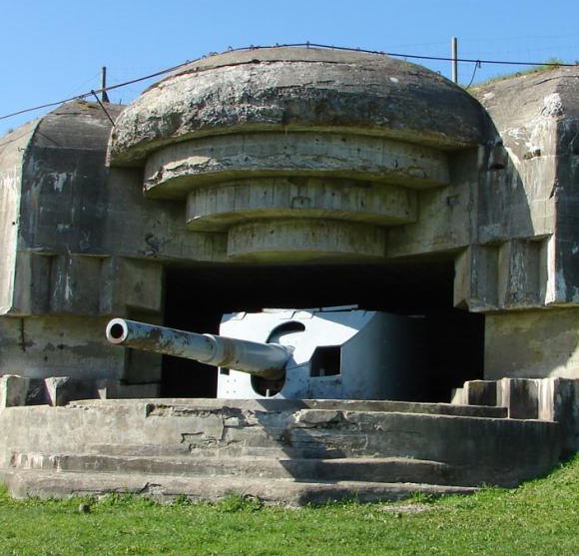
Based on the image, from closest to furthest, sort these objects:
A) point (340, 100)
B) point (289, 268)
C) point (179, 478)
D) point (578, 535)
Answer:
1. point (578, 535)
2. point (179, 478)
3. point (340, 100)
4. point (289, 268)

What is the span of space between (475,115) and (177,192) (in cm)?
379

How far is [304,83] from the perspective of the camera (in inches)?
500

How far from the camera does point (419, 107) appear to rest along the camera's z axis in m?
12.9

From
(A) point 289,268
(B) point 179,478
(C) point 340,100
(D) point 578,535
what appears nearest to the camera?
(D) point 578,535

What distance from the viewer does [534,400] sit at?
12.1 meters

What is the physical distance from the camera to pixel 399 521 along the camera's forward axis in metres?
9.36

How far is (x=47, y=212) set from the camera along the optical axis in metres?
14.2

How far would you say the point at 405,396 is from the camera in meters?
14.2

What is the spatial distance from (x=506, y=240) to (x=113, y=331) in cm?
504

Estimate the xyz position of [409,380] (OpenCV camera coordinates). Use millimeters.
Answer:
(1532, 1309, 14400)

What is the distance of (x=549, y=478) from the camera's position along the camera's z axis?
445 inches

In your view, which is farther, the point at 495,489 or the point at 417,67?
the point at 417,67

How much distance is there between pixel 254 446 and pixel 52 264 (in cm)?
462

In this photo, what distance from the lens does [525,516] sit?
956cm

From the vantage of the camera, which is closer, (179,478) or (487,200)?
(179,478)

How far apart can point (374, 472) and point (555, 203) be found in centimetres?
387

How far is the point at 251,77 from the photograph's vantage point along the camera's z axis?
1291cm

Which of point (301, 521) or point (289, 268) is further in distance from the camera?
point (289, 268)

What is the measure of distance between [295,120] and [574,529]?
5.68 metres

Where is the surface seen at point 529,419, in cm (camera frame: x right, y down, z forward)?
(251, 148, 1181)

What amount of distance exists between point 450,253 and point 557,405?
8.55 feet

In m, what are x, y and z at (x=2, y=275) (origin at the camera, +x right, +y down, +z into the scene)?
(-3.63, -0.04, 14.32)
